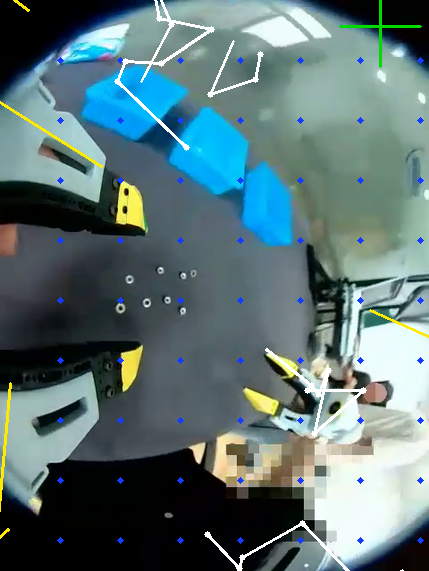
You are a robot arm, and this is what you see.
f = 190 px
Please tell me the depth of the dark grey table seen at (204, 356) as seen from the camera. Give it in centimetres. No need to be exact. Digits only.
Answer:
25
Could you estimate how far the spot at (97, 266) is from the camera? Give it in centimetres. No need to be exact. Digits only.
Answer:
16
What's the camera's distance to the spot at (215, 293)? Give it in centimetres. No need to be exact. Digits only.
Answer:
28
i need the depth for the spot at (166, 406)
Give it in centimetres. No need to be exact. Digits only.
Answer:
20
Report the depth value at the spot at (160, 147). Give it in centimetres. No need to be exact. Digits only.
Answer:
22
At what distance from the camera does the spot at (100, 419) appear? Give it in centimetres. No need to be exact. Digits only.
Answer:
14
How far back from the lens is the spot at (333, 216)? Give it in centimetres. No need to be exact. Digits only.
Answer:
64
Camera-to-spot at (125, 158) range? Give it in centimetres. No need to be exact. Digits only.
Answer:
18
